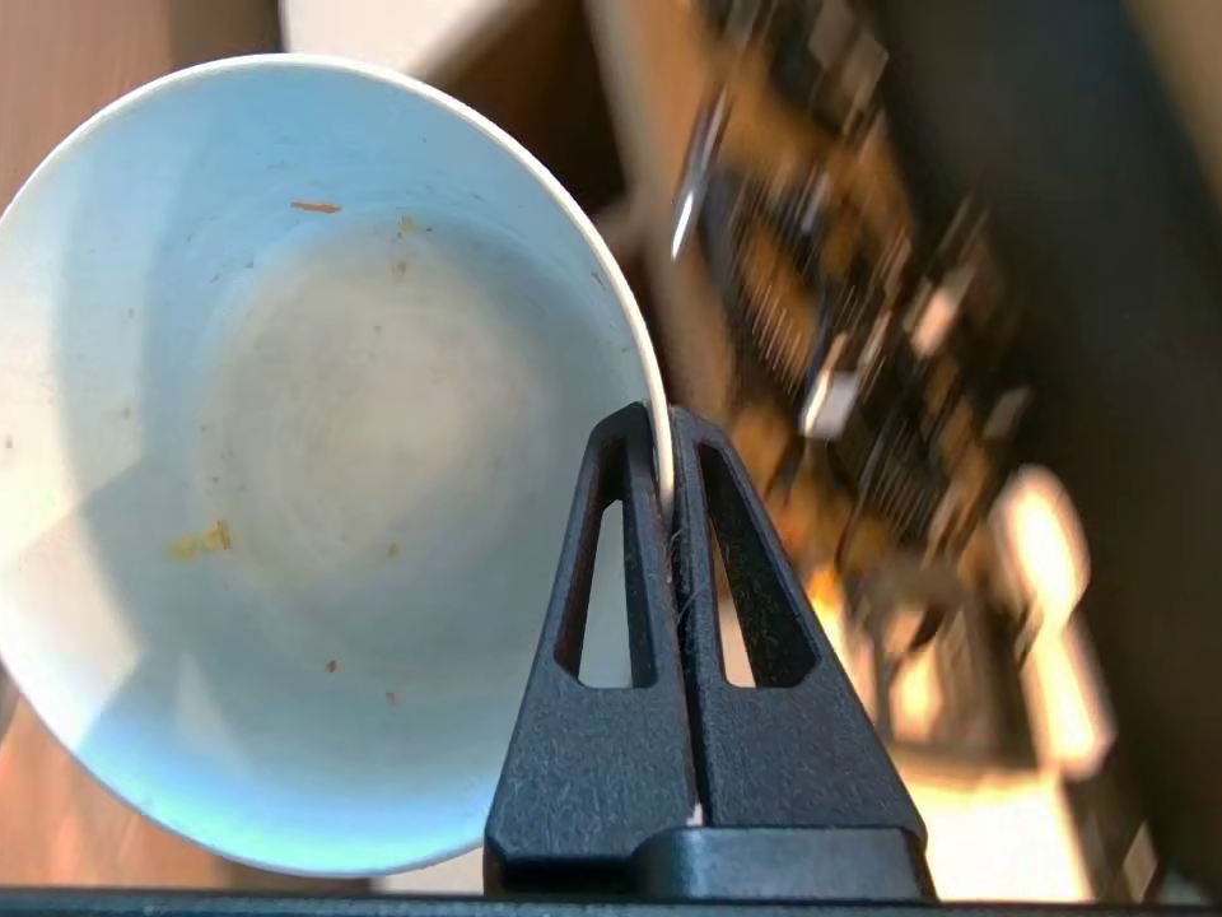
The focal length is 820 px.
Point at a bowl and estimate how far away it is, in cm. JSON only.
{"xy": [303, 345], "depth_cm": 17.4}
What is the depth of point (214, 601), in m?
0.17
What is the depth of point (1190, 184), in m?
0.58
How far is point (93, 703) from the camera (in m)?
0.14
